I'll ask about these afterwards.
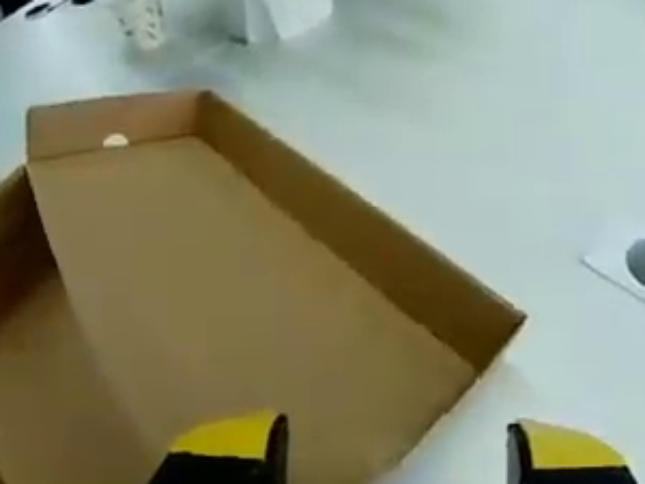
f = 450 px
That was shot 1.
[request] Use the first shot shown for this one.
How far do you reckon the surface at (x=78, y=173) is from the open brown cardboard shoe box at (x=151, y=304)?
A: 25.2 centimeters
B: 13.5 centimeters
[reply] B
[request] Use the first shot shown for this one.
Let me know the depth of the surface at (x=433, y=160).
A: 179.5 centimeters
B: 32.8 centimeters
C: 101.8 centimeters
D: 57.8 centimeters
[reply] B
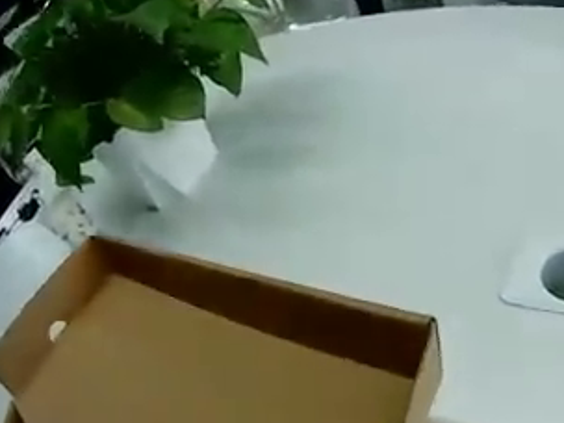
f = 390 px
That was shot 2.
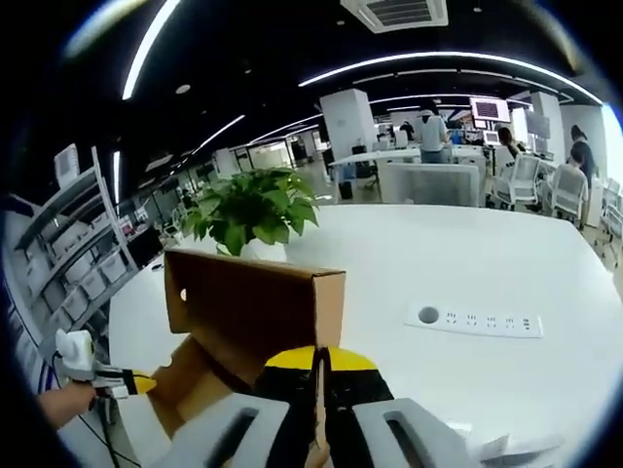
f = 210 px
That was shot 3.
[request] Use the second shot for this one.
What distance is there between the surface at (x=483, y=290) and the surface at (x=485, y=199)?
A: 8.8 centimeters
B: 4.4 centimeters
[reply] A
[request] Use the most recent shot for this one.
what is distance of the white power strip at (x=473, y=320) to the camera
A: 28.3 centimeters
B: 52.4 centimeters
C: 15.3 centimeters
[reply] A
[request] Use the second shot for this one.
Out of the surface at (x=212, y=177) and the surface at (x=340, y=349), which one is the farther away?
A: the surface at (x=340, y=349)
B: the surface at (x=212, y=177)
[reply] B
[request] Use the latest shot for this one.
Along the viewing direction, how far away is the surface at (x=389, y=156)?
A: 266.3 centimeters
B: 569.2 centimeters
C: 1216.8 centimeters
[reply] A
